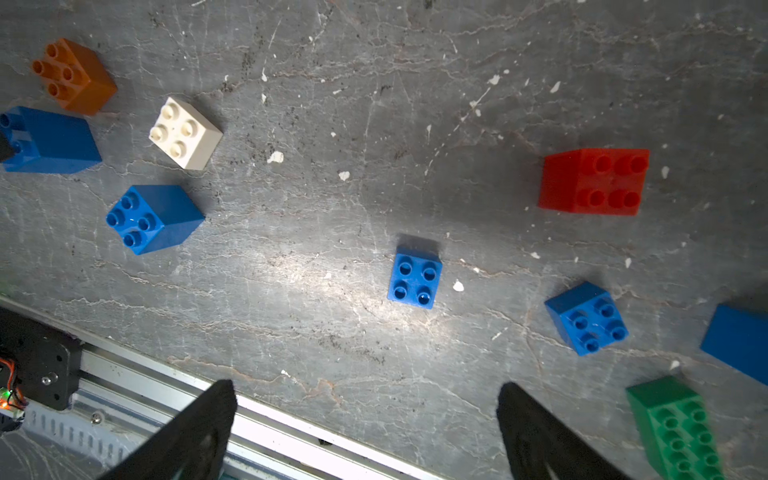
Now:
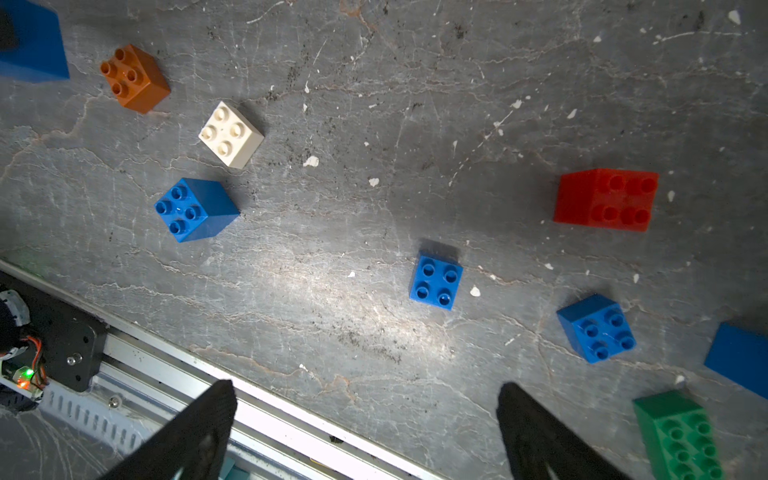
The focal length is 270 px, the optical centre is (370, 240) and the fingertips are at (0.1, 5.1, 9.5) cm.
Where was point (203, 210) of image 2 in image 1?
[158, 219]
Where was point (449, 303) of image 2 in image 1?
[429, 301]
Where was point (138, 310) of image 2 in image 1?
[111, 324]
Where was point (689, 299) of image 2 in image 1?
[684, 282]
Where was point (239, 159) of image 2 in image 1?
[196, 160]
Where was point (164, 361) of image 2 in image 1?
[143, 374]
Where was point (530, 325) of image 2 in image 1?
[517, 318]
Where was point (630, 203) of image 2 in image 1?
[619, 185]
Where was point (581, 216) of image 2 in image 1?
[566, 202]
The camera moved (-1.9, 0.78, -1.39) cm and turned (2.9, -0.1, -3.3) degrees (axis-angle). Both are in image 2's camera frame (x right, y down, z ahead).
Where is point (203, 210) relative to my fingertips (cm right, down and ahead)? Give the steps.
In image 1: (158, 219)
Lens distortion: small
Corrected for the turn = (158, 219) rotated by (-2.9, 0.1, 3.3) degrees = (161, 221)
Shift in x = 161 − 203 = -42 px
Pixels from centre = 161 − 370 = -209 px
Depth = (focal length × move right − pixels from centre × move ahead) ÷ shift = (270 × (-1.9) − (-209) × (-1.39)) ÷ (-42) = (-513 − 290.51) ÷ (-42) = -803.51 ÷ (-42) = 19.1 cm
Right of the camera = (x − centre x) × depth ÷ focal length = (203 − 370) × 19.1 ÷ 270 = -11.8 cm
Down from the camera = (y − centre y) × depth ÷ focal length = (210 − 240) × 19.1 ÷ 270 = -2.1 cm
Offset = (right, down, depth) − fingertips = (-11.8, -2.1, 19.1) − (0.1, 5.1, 9.5) = (-11.9, -7.2, 9.6) cm
Between the fingers? no
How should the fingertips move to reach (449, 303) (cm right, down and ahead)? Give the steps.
In image 1: (429, 301)
Lens distortion: small
Corrected for the turn = (429, 301) rotated by (-2.9, 0.1, 3.3) degrees = (426, 319)
Shift in x = 426 − 449 = -23 px
Pixels from centre = 426 − 370 = 56 px
Depth = (focal length × move right − pixels from centre × move ahead) ÷ shift = (270 × (-1.9) − 56 × (-1.39)) ÷ (-23) = (-513 − (-77.84)) ÷ (-23) = -435.16 ÷ (-23) = 18.9 cm
Right of the camera ≈ 5.5 cm
Down from the camera ≈ 4.1 cm
Offset = (right, down, depth) − fingertips = (5.5, 4.1, 18.9) − (0.1, 5.1, 9.5) = (5.4, -1.0, 9.4) cm
Between the fingers? no
